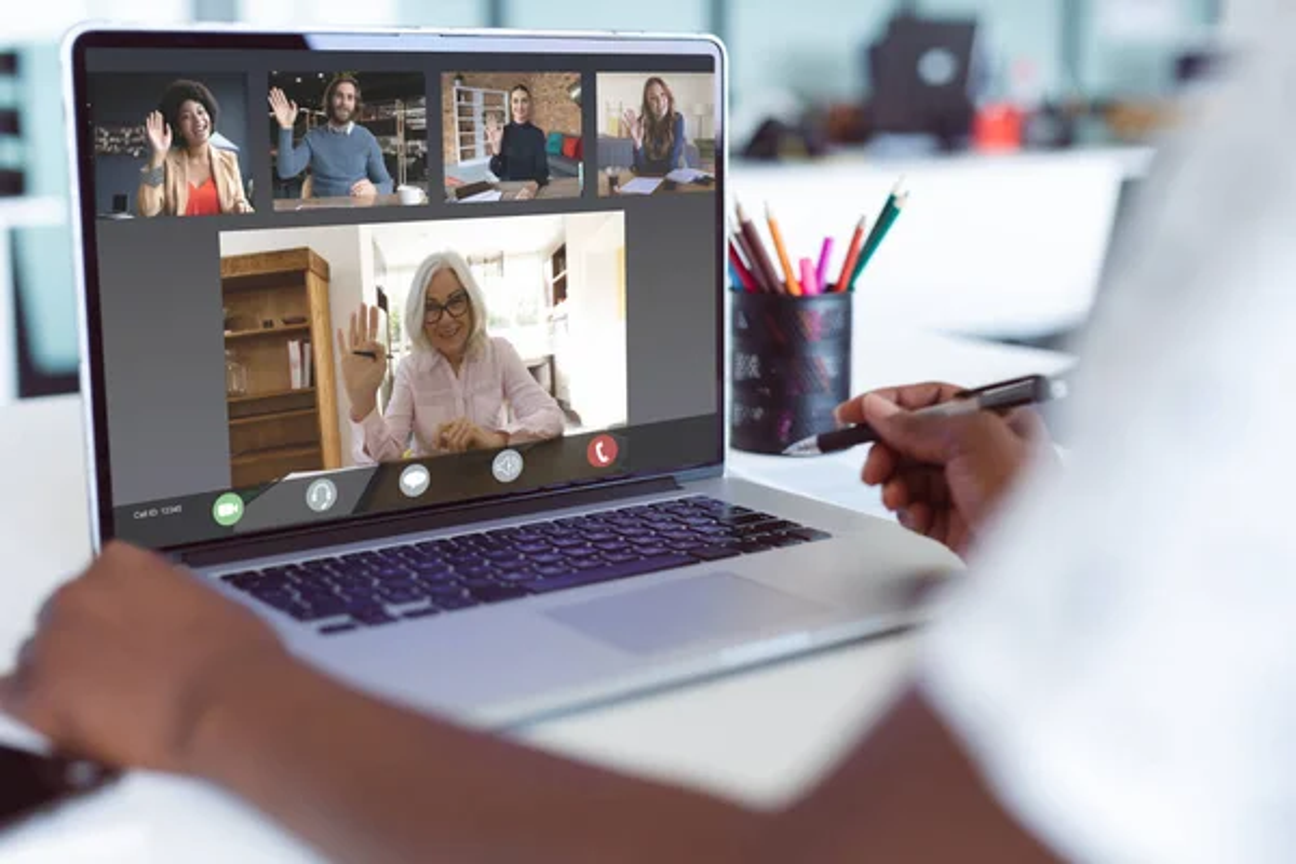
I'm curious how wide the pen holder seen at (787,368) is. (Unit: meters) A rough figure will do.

0.07 m.

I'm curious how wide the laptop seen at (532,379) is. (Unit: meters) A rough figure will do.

0.34 m.

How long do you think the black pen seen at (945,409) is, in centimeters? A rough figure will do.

14 cm.

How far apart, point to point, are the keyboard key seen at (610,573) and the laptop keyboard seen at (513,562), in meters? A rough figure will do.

0.05 m.

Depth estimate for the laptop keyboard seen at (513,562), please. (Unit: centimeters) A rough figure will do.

101 cm.

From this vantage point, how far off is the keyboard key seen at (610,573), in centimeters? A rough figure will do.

99 cm.

